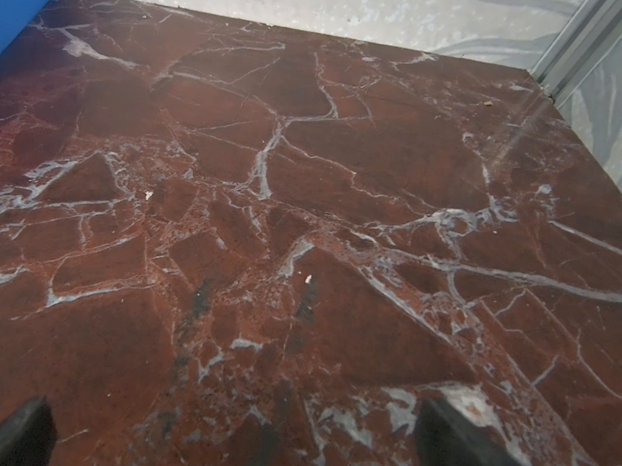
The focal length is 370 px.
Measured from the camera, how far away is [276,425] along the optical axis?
0.159 m

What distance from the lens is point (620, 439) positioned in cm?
20.7

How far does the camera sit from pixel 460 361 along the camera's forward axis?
0.671 feet

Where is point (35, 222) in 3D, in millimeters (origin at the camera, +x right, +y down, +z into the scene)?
(-147, -5, 172)

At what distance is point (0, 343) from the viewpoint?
0.138 metres

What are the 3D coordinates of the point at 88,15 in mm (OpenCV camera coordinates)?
(-204, -189, 293)

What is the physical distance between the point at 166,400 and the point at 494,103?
358mm

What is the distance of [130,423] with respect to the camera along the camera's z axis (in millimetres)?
140

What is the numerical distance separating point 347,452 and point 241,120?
201 mm

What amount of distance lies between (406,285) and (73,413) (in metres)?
0.172

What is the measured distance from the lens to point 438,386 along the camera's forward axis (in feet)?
0.633

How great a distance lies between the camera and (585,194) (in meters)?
0.319

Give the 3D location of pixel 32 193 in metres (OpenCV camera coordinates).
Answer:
(-0.157, -0.020, 0.180)

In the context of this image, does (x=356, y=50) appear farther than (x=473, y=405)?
Yes

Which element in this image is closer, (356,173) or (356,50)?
(356,173)

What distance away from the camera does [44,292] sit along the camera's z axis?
155 millimetres

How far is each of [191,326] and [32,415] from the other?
0.305ft

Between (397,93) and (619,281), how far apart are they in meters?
0.190

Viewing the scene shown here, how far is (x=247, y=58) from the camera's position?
12.41 inches

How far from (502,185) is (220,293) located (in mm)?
222

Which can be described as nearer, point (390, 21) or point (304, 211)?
point (304, 211)

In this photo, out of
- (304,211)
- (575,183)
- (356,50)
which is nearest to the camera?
(304,211)

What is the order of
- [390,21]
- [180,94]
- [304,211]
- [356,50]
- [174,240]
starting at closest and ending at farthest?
[174,240]
[304,211]
[180,94]
[356,50]
[390,21]
